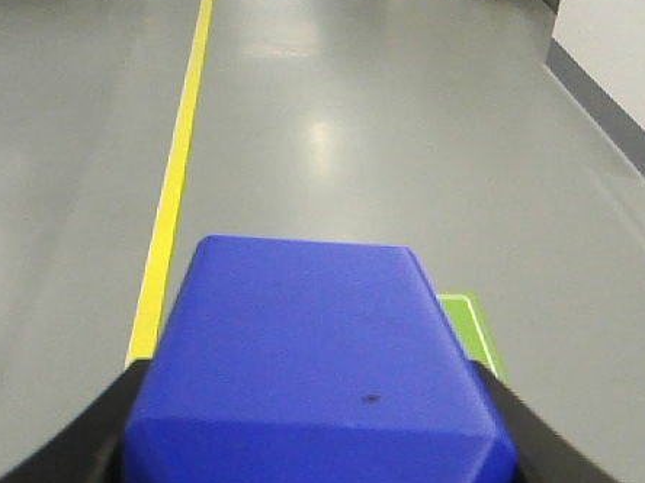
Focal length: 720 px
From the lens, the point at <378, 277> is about 14 cm away.
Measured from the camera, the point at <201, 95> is 256 cm away.
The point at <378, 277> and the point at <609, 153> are 243 cm apart.
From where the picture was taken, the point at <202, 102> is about 251 cm away.
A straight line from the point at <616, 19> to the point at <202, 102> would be 142 cm long.
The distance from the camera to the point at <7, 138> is 221 cm.
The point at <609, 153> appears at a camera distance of 237 cm.
